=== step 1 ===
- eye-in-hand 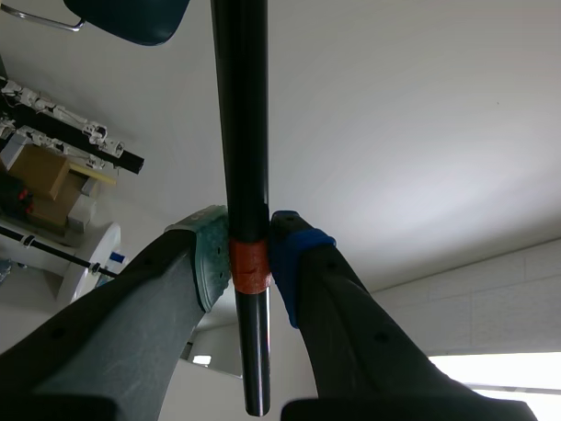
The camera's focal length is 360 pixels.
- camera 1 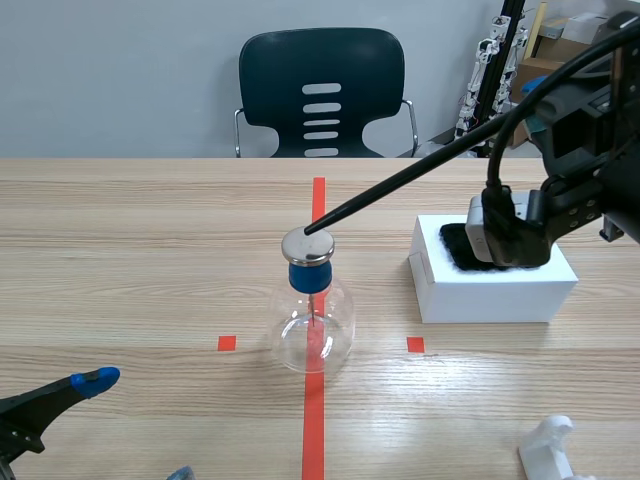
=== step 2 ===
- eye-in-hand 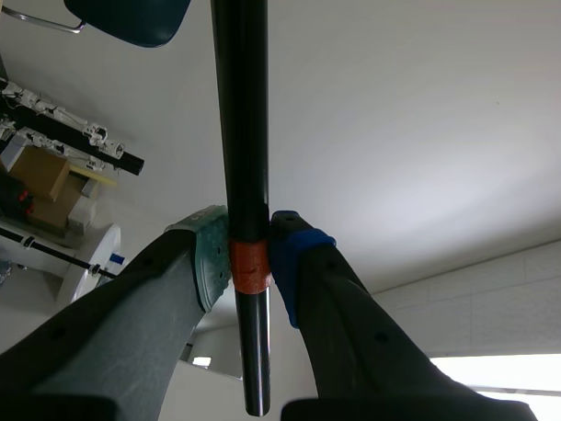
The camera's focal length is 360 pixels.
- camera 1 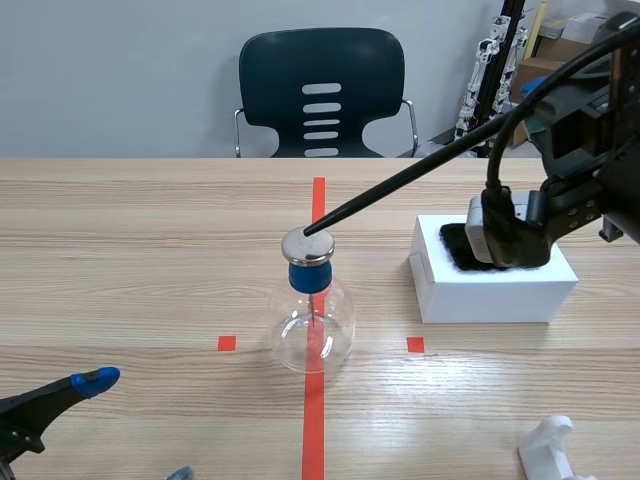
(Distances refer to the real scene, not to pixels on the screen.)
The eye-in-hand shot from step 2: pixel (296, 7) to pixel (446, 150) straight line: 0.73 m.
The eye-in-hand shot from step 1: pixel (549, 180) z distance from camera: 1.30 m.
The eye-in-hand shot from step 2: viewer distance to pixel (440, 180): 1.45 m.
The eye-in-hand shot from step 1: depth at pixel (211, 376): 2.51 m.
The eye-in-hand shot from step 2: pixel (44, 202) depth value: 2.18 m.
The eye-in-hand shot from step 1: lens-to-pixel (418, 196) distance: 1.59 m.
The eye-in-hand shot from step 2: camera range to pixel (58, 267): 2.09 m.
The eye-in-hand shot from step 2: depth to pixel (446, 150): 1.31 m.
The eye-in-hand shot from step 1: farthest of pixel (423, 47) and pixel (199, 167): Pixel (199, 167).
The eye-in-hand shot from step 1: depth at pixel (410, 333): 2.15 m.
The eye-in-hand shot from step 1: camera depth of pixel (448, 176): 1.43 m.
